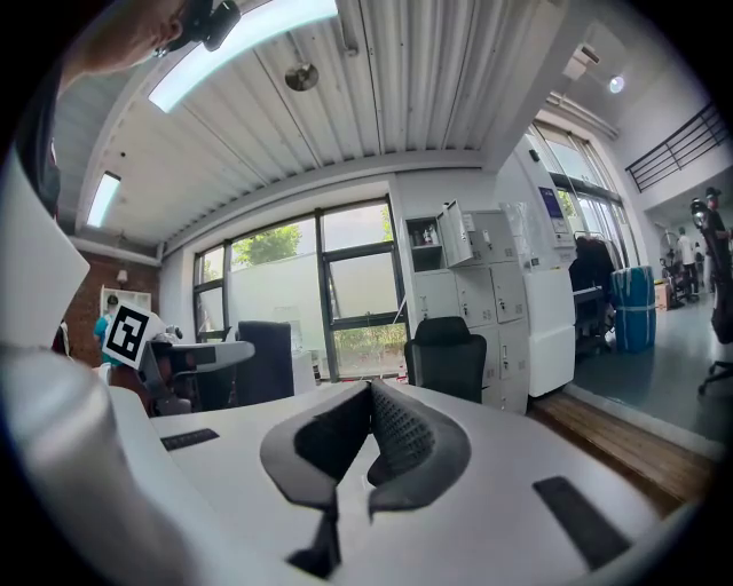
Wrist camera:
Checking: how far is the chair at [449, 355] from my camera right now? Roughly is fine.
103 centimetres
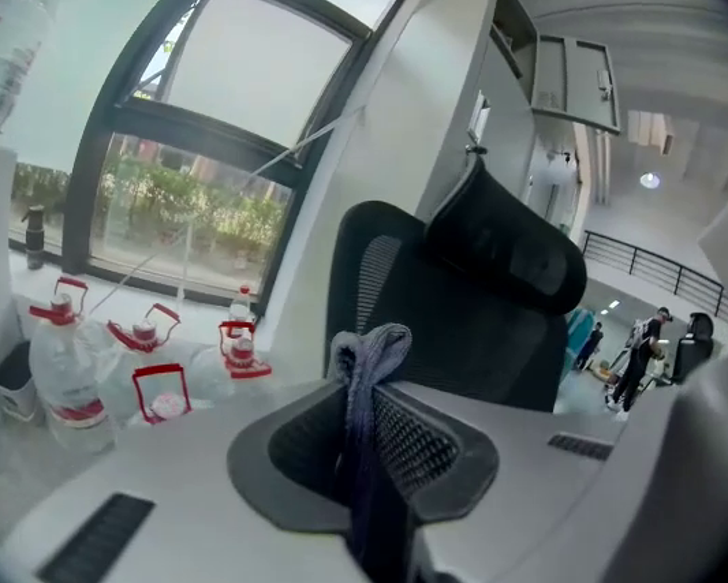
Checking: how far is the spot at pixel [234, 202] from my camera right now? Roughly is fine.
75 centimetres
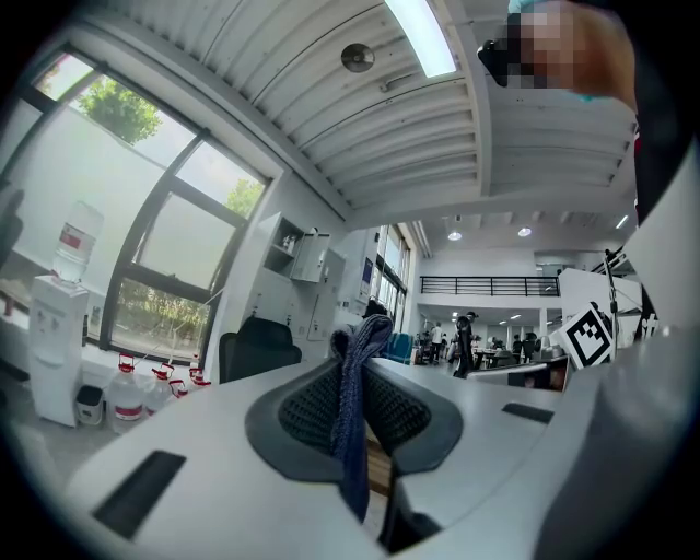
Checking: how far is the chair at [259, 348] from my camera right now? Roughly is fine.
95 centimetres
